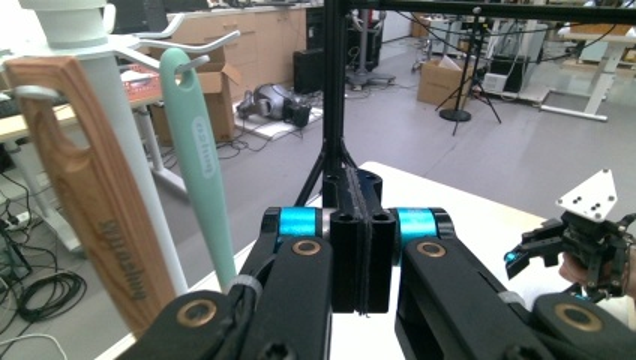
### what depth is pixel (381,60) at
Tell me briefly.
About 4.80 meters.

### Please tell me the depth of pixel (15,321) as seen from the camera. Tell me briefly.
Roughly 1.19 meters.

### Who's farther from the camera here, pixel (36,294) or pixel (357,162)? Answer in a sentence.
Pixel (357,162) is further away.

